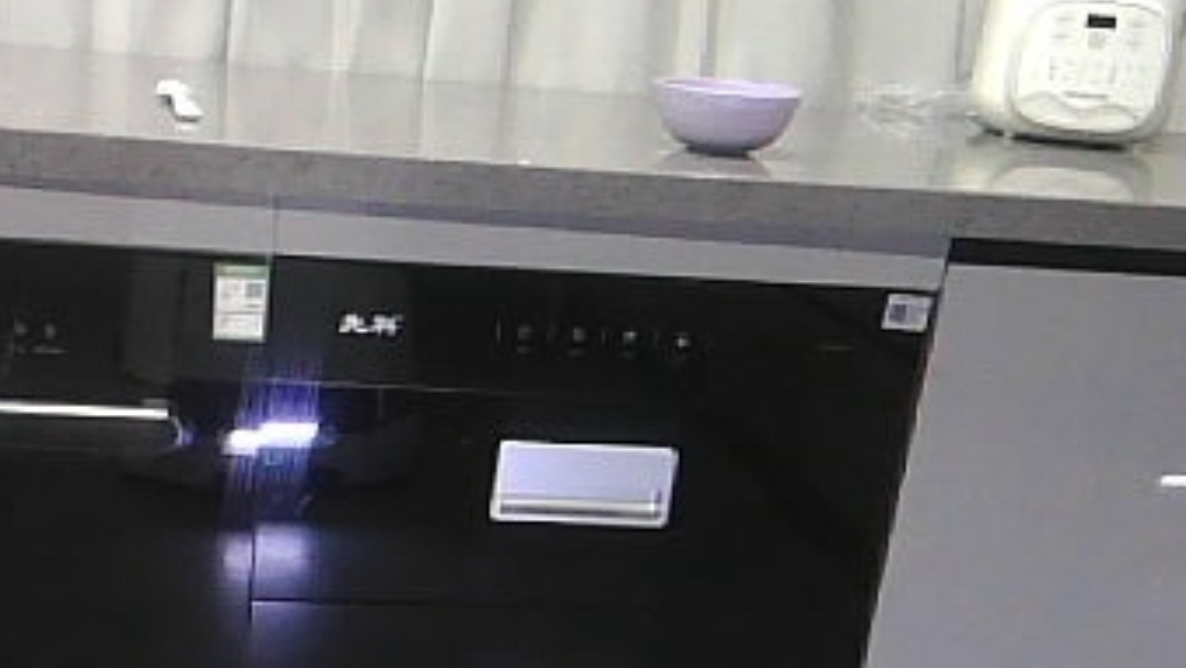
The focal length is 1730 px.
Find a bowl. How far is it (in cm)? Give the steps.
Position in the image: (711, 113)
Opposite edges: (662, 115), (792, 115)
Apparent size = 792 - 662 = 130 px
True size ≈ 11.1 cm
Depth = focal length × true size / apparent size = 1730 × 11.1 / 130 = 147.7 cm
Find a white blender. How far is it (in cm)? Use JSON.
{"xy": [1086, 8], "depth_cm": 178.9}
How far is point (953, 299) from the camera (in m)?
1.50
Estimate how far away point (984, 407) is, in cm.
154.7
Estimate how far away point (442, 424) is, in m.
1.50
